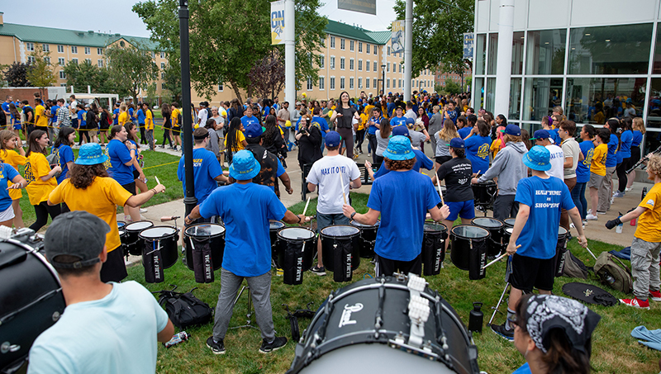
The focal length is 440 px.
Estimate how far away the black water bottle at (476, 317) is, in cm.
490.6
